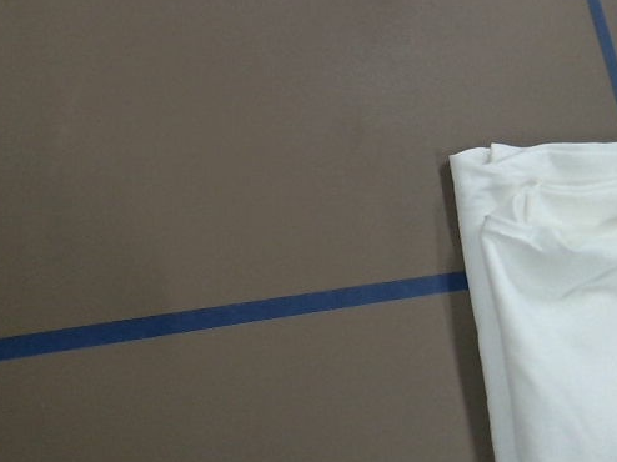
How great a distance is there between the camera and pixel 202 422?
27.6 cm

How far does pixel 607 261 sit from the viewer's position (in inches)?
13.07

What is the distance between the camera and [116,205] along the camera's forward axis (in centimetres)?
28.8

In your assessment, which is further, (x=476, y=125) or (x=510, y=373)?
(x=476, y=125)

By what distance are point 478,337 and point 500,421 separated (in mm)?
42

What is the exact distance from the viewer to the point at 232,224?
297 mm

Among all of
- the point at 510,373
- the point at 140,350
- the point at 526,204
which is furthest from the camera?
the point at 526,204

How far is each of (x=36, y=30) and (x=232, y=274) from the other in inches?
6.39

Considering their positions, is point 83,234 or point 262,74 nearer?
point 83,234

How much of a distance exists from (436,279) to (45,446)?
0.20m

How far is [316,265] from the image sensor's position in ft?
0.98

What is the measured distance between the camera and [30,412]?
0.860 feet

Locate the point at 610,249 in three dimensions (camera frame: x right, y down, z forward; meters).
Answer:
(0.172, 0.010, 0.334)

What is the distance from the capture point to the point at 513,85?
0.35 m

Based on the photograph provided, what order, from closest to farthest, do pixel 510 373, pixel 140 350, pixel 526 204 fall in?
pixel 140 350, pixel 510 373, pixel 526 204

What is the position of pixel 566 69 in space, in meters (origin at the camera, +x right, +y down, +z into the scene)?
(0.160, -0.100, 0.357)

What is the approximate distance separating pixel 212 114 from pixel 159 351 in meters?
0.12

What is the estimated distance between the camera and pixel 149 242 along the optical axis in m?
0.29

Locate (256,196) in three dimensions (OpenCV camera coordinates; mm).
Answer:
(-27, -18, 302)

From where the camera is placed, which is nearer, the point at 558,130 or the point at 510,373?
the point at 510,373

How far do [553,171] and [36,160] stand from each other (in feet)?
0.92

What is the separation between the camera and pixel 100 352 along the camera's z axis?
27.2cm

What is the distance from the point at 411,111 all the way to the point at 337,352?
0.459ft
